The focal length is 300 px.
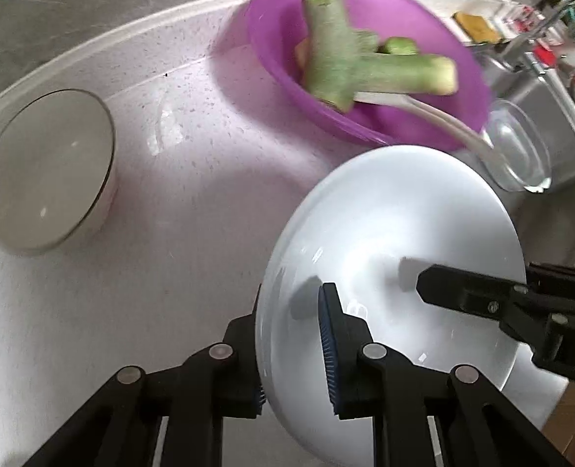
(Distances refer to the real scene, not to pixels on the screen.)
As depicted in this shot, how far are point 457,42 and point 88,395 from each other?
47.9 cm

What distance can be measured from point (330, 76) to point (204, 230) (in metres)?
0.16

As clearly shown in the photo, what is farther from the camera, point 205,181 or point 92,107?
point 205,181

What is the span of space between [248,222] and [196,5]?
0.20 m

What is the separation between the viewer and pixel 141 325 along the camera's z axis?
188 millimetres

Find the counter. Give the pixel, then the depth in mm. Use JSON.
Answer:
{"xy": [159, 207], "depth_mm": 211}

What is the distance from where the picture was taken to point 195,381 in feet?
0.23

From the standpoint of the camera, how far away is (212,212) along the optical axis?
21.9cm

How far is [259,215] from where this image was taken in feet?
0.74

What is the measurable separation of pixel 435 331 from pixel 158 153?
0.764 ft

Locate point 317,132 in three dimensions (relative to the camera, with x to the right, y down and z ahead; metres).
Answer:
(0.027, -0.090, 0.258)

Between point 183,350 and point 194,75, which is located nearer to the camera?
point 183,350

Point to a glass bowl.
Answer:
(519,152)

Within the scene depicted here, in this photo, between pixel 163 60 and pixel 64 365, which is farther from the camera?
pixel 163 60

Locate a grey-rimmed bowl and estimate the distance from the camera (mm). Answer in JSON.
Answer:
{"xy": [48, 169], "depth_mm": 166}

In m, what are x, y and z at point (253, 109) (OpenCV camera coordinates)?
(-0.030, -0.109, 0.249)

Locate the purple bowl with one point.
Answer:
(279, 37)

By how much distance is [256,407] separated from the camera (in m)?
0.07

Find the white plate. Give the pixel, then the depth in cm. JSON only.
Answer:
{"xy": [384, 216], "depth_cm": 13.8}

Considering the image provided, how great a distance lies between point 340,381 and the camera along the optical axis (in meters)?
0.07

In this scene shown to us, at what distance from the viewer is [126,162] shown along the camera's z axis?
0.21m

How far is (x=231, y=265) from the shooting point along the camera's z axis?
0.21 metres
